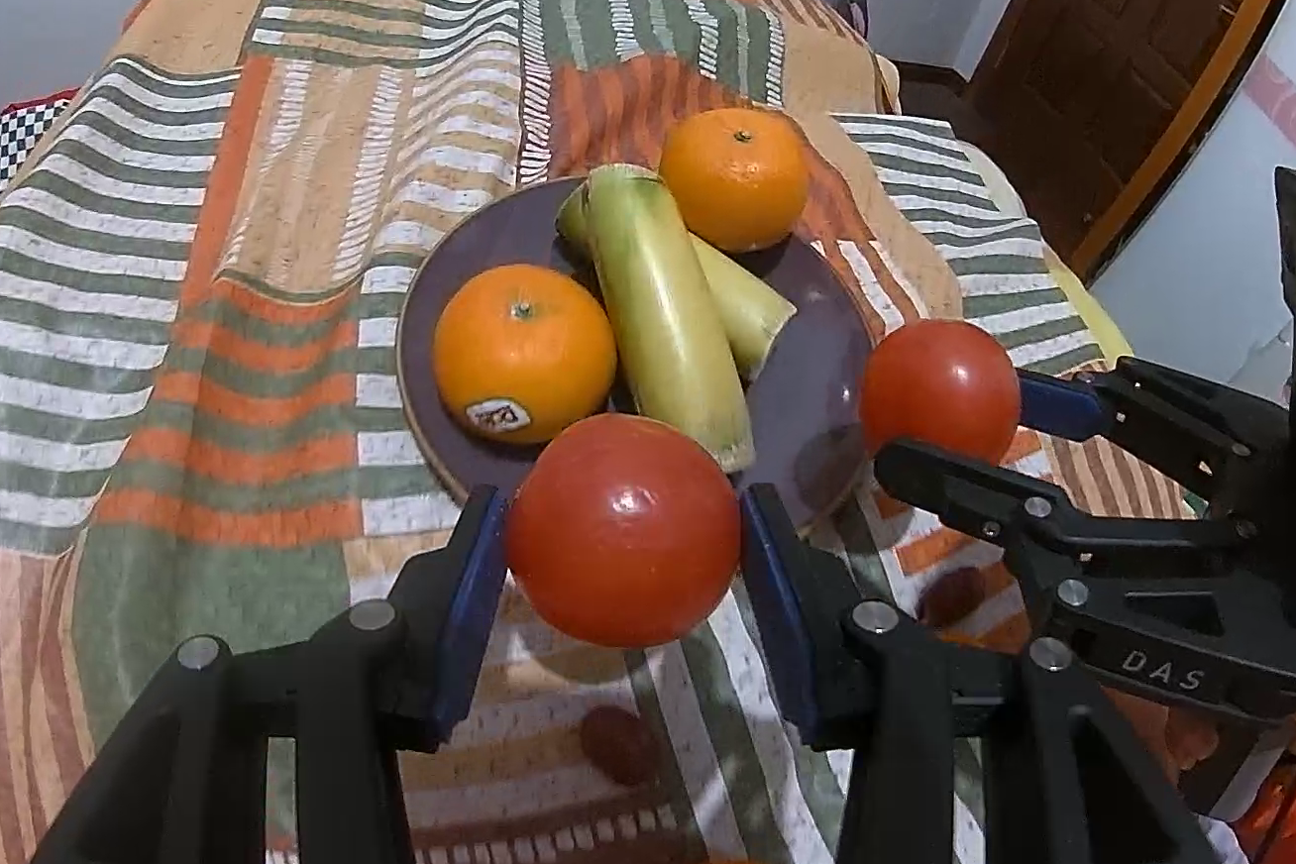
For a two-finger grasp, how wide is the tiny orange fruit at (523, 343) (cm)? 6.0
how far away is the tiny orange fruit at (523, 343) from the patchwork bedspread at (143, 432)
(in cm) 14.9
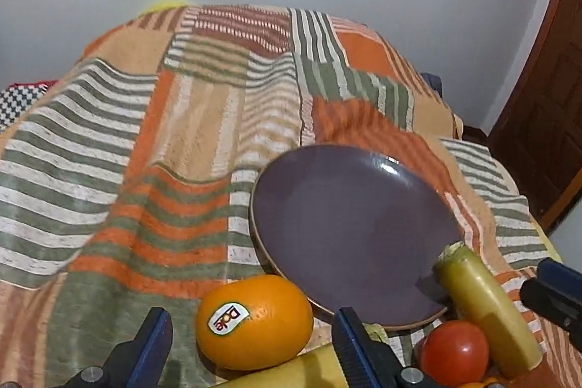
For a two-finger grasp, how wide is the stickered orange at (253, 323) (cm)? 6.1
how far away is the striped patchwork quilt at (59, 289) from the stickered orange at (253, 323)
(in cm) 12.4
